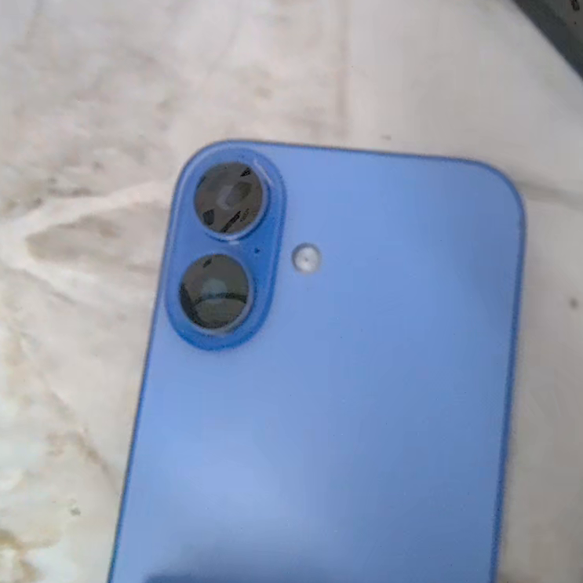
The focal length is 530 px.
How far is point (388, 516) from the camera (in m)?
0.097
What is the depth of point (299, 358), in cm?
10.1
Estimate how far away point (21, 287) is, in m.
0.117
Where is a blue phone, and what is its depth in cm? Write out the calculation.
Location: (310, 477)
Edge pixels: (128, 468), (502, 501)
Apparent size = √((502 - 128)² + (501 - 468)²) = 375 px
Physical size ≈ 7.0 cm
Depth = focal length · physical size / apparent size = 530 · 7.0 / 375 = 9.9 cm
